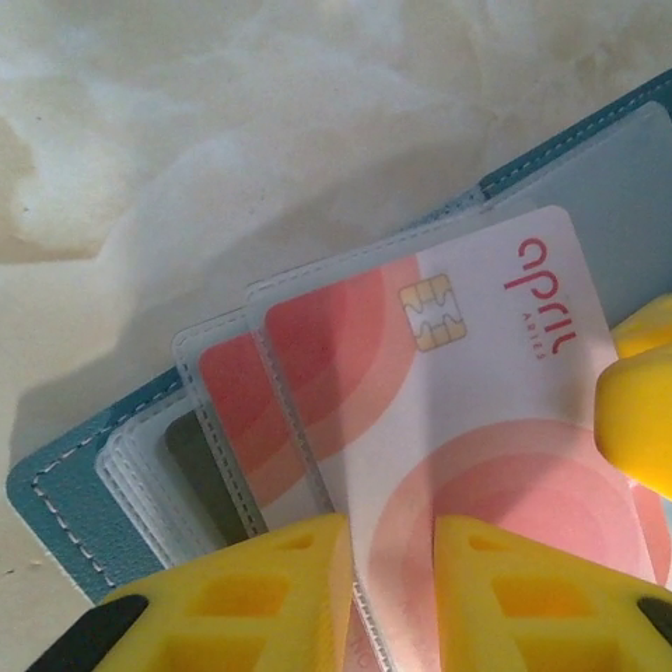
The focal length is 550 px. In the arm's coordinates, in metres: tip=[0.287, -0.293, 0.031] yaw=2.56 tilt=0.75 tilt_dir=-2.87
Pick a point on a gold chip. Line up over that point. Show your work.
Gold chip: at (431, 312)
Going straight down, the gripper lands at: (390, 541)
Offset right in the picture ≈ 0.002 m
Offset up in the picture ≈ 0.039 m
Picture right, in the arm's axes = (cos(yaw), sin(yaw)) = (cos(2.56), sin(2.56)) = (-0.836, 0.549)
Picture up, in the arm's axes = (-sin(yaw), cos(yaw)) = (-0.549, -0.836)
Move = offset right × picture right + offset up × picture up = 0.002 × (-0.836, 0.549) + 0.039 × (-0.549, -0.836) = (-0.023, -0.032) m
Target = tip + move = (0.287, -0.293) + (-0.023, -0.032) = (0.264, -0.325) m
Length of the move = √((-0.023)² + (-0.032)²) = 0.039 m
Lined up already (within 0.02 m)? 0.039 ≥ 0.02, so no
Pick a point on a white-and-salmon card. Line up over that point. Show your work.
White-and-salmon card: at (507, 363)
Going straight down, the gripper lands at: (390, 541)
Offset right in the picture ≈ 0.015 m
Offset up in the picture ≈ 0.030 m
Picture right, in the arm's axes = (cos(yaw), sin(yaw)) = (cos(2.56), sin(2.56)) = (-0.836, 0.549)
Picture up, in the arm's axes = (-sin(yaw), cos(yaw)) = (-0.549, -0.836)
Move = offset right × picture right + offset up × picture up = 0.015 × (-0.836, 0.549) + 0.030 × (-0.549, -0.836) = (-0.029, -0.017) m
Target = tip + move = (0.287, -0.293) + (-0.029, -0.017) = (0.258, -0.310) m
Length of the move = √((-0.029)² + (-0.017)²) = 0.034 m
Lined up already (within 0.02 m)? 0.034 ≥ 0.02, so no
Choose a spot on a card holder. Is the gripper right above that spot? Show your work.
Card holder: at (633, 174)
Going straight down, the gripper lands at: (390, 541)
Offset right in the picture ≈ 0.068 m
Offset up in the picture ≈ 0.078 m
Picture right, in the arm's axes = (cos(yaw), sin(yaw)) = (cos(2.56), sin(2.56)) = (-0.836, 0.549)
Picture up, in the arm's axes = (-sin(yaw), cos(yaw)) = (-0.549, -0.836)
Move = offset right × picture right + offset up × picture up = 0.068 × (-0.836, 0.549) + 0.078 × (-0.549, -0.836) = (-0.100, -0.028) m
Target = tip + move = (0.287, -0.293) + (-0.100, -0.028) = (0.187, -0.321) m
Length of the move = √((-0.100)² + (-0.028)²) = 0.104 m
Lined up (within 0.02 m)? 0.104 ≥ 0.02, so no
